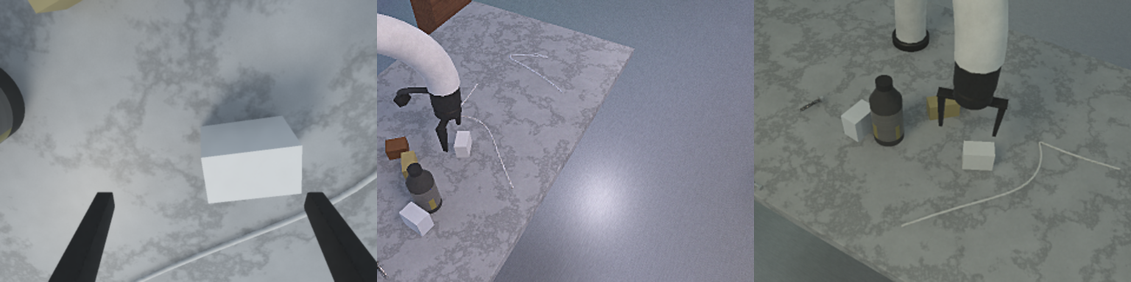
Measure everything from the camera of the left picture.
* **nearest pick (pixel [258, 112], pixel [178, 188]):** Pixel [258, 112]
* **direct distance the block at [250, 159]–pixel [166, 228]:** 12cm
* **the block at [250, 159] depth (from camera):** 16cm
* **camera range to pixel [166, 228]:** 25cm
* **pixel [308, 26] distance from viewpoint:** 17cm
